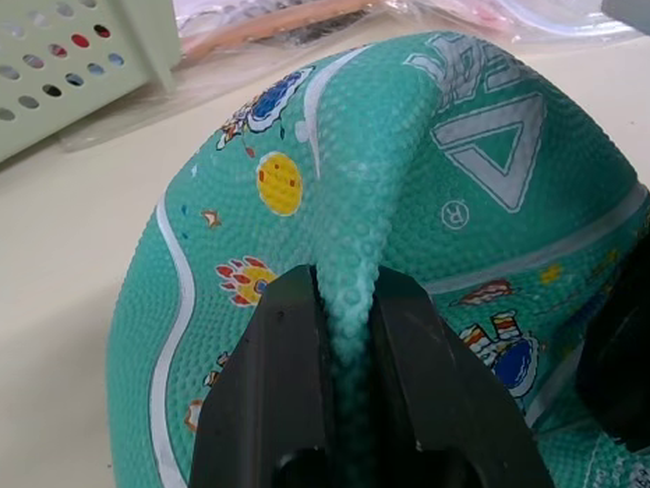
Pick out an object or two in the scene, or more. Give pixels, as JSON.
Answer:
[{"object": "ball", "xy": [420, 173]}]

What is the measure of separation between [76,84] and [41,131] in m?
0.042

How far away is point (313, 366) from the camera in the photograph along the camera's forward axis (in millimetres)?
64

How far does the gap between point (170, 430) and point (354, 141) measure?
6.9 cm

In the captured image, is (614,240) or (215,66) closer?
(614,240)

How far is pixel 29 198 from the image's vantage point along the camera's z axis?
33.2cm

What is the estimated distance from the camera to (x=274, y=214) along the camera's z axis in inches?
4.39

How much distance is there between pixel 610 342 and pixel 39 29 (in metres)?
0.347

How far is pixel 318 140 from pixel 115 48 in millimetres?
336

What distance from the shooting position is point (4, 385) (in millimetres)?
230

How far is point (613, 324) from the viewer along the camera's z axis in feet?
0.427

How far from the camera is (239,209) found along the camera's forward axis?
0.119 metres

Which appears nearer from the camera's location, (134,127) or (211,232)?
(211,232)

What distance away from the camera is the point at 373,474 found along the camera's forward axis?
0.069m

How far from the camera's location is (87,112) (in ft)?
1.224

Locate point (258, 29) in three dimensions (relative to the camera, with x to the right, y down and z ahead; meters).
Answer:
(-0.061, -0.195, 0.490)

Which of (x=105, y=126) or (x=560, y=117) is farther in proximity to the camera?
(x=105, y=126)

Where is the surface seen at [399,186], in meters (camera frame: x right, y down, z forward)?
(0.011, -0.009, 0.085)
